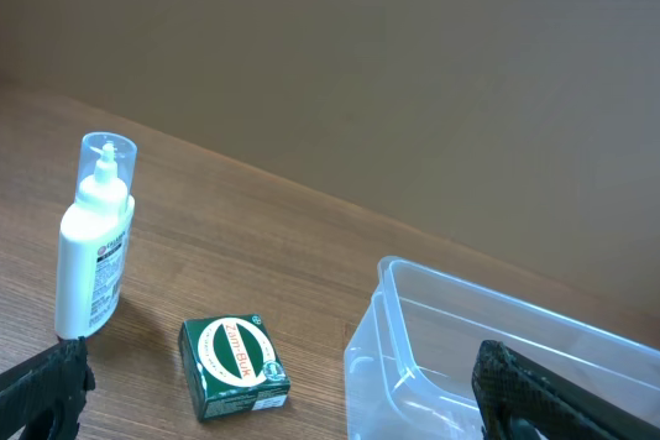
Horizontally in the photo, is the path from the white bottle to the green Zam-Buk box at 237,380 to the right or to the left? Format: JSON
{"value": "right"}

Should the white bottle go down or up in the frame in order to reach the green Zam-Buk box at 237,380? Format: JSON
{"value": "down"}

